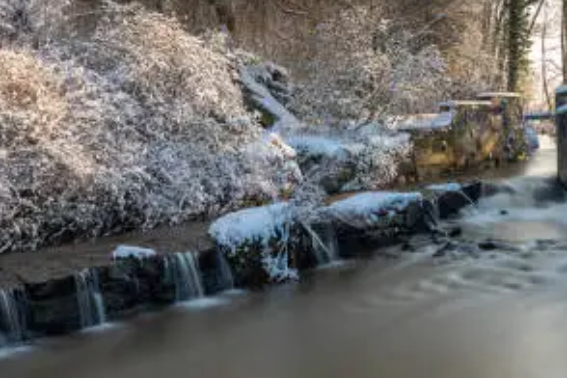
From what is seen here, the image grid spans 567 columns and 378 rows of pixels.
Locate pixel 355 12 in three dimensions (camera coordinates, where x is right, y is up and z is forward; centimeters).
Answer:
(167, 400, 1790)

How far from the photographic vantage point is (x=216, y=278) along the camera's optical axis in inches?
374

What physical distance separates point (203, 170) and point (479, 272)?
506cm

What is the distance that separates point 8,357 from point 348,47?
36.1 ft

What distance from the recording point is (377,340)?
7.25 m

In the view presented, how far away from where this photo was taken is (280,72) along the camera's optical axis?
19447 millimetres

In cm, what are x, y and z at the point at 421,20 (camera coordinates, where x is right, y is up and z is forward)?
(394, 479, 2217)

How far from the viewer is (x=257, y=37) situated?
22702 millimetres

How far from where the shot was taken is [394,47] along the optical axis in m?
17.4

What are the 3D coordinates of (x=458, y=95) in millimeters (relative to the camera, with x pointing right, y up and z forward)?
(5656, 3022, 24929)

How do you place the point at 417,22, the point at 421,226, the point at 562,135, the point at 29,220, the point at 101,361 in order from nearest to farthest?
1. the point at 101,361
2. the point at 29,220
3. the point at 421,226
4. the point at 562,135
5. the point at 417,22

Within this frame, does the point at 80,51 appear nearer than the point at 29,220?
No

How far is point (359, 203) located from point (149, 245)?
11.1ft

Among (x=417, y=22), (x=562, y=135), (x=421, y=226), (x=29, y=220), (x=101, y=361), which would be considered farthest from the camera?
(x=417, y=22)

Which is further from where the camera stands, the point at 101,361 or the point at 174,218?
the point at 174,218

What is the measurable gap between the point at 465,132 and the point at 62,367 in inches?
598

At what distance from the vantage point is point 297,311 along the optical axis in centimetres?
854

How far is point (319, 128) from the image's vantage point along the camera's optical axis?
55.4 ft

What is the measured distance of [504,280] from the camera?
371 inches

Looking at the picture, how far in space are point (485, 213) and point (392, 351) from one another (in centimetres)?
850

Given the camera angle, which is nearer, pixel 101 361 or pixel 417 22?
pixel 101 361

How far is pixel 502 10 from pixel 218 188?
85.6 feet

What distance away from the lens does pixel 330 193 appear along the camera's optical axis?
15.6 meters
